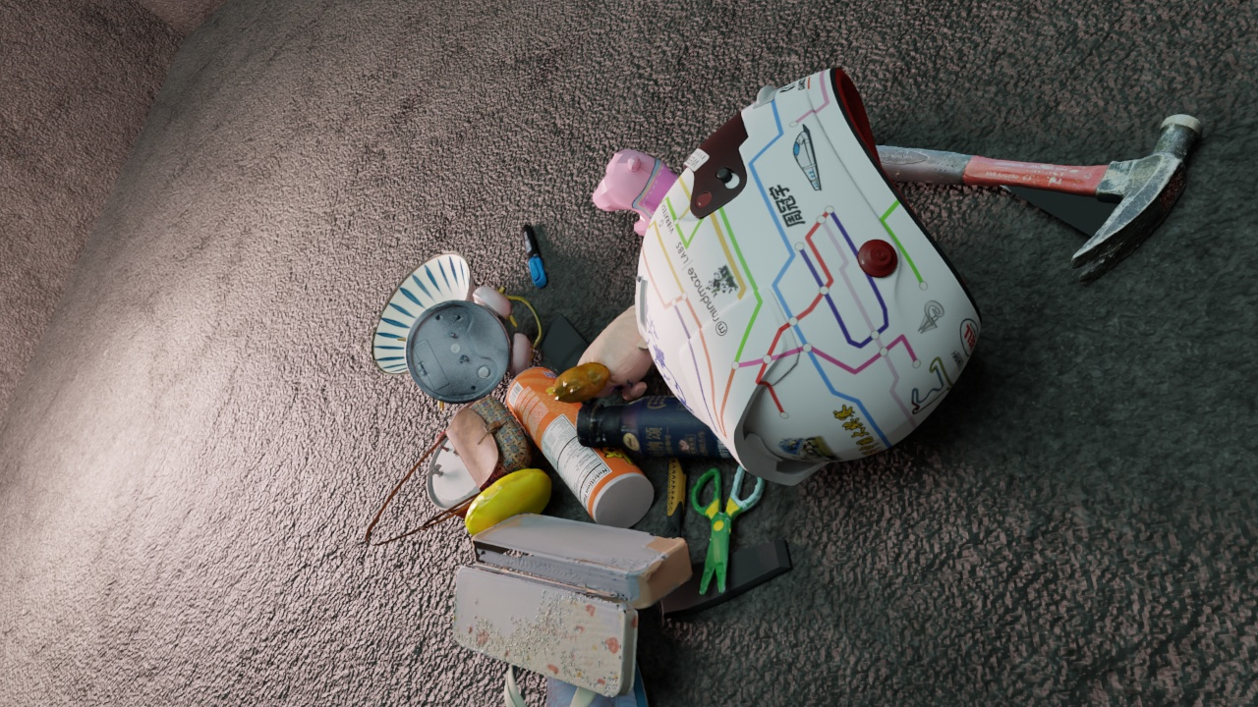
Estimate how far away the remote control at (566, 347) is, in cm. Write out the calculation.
Edge pixels: (568, 320), (541, 364)
Real size across the view ≈ 5.8 cm
Apparent size = sqrt((568 - 541)^2 + (364 - 320)^2) = 52 px
Focal length ≈ 900 px
Distance from the camera = focal length * real size / apparent size = 900 * 5.8 / 52 = 100.4 cm
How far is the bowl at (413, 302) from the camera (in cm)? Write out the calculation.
Edge pixels: (465, 259), (375, 362)
Real size across the view ≈ 17.4 cm
Apparent size = sqrt((465 - 375)^2 + (362 - 259)^2) = 137 px
Distance from the camera = focal length * real size / apparent size = 900 * 17.4 / 137 = 114.3 cm
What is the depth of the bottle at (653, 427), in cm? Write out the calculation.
Edge pixels: (579, 443), (724, 446)
Real size across the view ≈ 13.1 cm
Apparent size = sqrt((724 - 579)^2 + (446 - 443)^2) = 145 px
Distance from the camera = focal length * real size / apparent size = 900 * 13.1 / 145 = 81.3 cm
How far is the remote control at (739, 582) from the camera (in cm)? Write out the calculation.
Edge pixels: (660, 601), (791, 558)
Real size across the view ≈ 11.5 cm
Apparent size = sqrt((791 - 660)^2 + (601 - 558)^2) = 138 px
Distance from the camera = focal length * real size / apparent size = 900 * 11.5 / 138 = 75.0 cm
